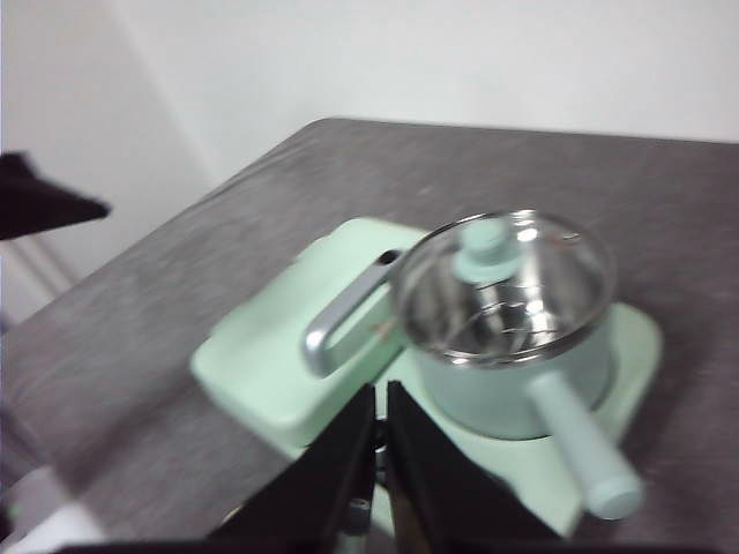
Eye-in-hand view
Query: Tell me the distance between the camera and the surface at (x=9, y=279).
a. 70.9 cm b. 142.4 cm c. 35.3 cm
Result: b
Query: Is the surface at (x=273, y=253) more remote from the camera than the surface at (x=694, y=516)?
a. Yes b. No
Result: a
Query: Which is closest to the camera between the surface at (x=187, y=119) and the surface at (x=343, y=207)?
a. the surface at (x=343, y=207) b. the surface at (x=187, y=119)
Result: a
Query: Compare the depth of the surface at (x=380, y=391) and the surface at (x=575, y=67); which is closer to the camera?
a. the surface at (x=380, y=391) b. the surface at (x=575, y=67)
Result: a
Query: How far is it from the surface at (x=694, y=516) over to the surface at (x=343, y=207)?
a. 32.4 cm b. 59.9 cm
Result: b
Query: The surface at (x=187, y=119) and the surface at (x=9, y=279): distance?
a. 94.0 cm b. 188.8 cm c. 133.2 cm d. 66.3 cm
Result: d
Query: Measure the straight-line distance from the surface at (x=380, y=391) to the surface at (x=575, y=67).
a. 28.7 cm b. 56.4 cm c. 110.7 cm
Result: b
